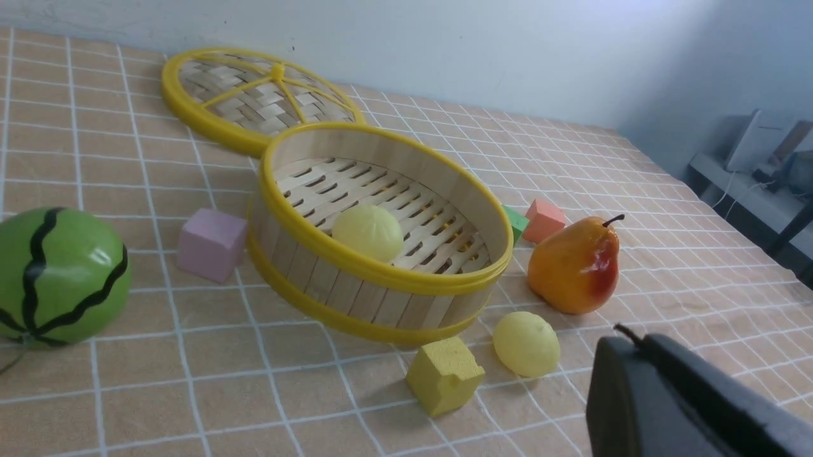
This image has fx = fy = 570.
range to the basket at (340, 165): 21.7 inches.
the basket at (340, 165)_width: 7.9 inches.
